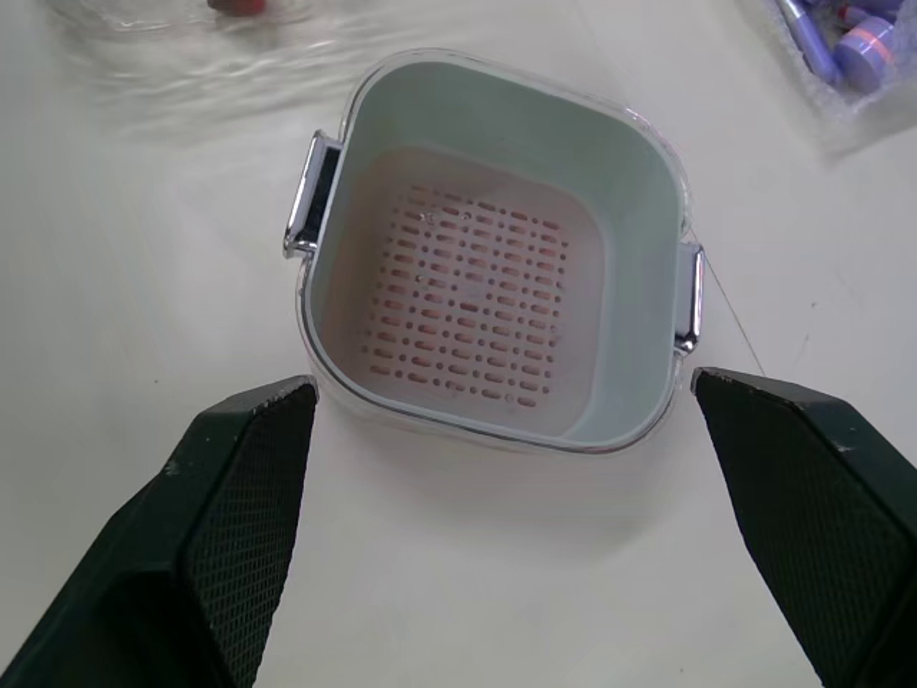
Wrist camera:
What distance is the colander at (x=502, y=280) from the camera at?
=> Approximately 0.278 metres.
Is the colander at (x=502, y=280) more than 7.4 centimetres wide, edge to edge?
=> Yes.
